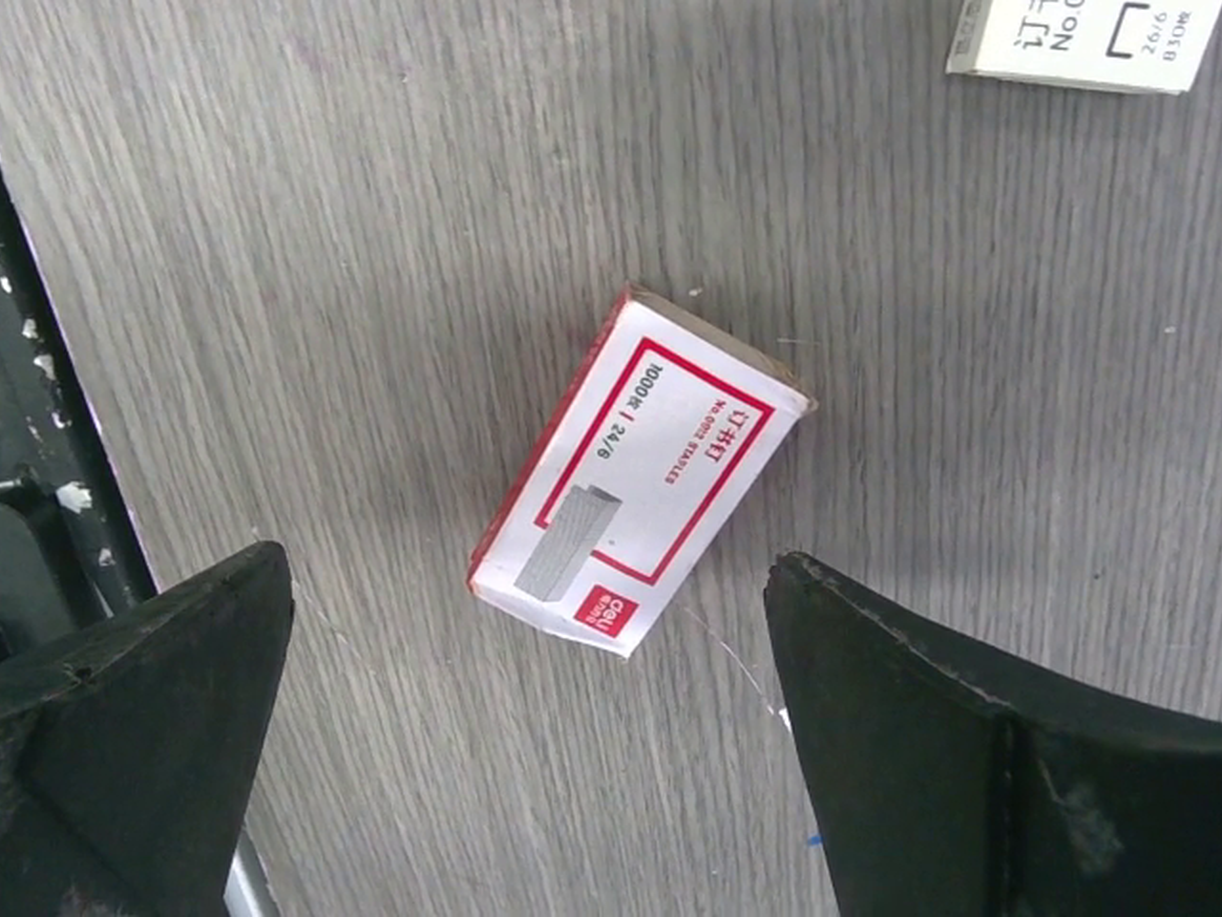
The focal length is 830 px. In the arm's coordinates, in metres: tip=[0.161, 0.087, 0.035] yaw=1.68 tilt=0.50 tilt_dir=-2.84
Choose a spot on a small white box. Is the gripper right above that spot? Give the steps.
Small white box: at (1116, 46)
Where the gripper would land: (533, 537)
Error right in the image ~ 0.085 m
Error up in the image ~ 0.084 m
Image right, in the arm's axes = (cos(yaw), sin(yaw)) = (cos(1.68), sin(1.68)) = (-0.109, 0.994)
Image up, in the arm's axes = (-sin(yaw), cos(yaw)) = (-0.994, -0.109)
Move = error right * image right + error up * image up = 0.085 * (-0.109, 0.994) + 0.084 * (-0.994, -0.109) = (-0.093, 0.075) m
New position = tip + move = (0.161, 0.087) + (-0.093, 0.075) = (0.068, 0.162) m
Distance to move = sqrt((-0.093)**2 + 0.075**2) = 0.119 m
Lined up (within 0.02 m)? 0.119 >= 0.02, so no
